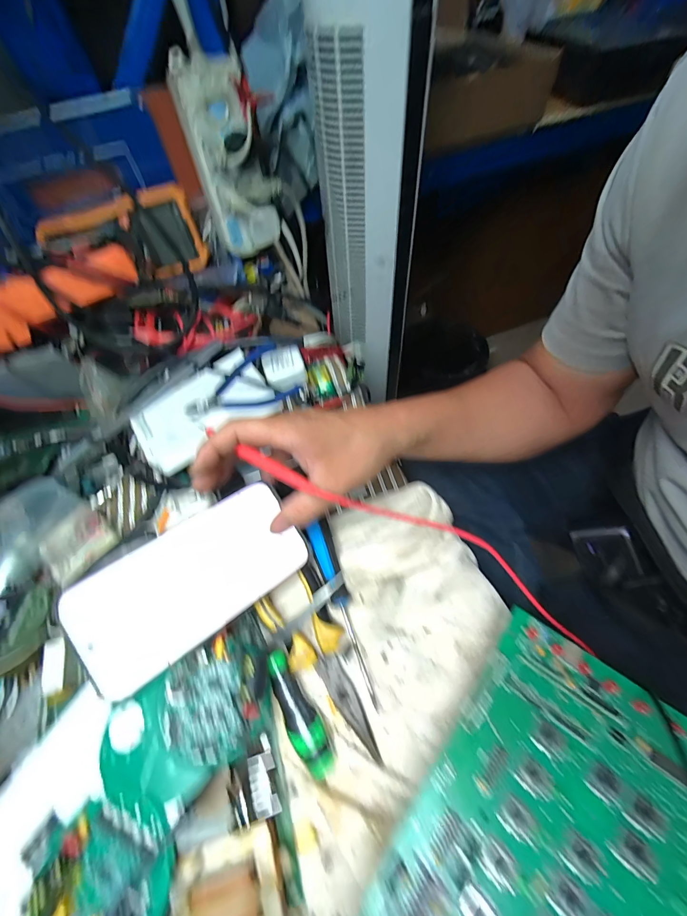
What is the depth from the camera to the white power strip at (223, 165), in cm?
42.3
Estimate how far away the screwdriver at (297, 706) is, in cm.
25.5
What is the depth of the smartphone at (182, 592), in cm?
26.1
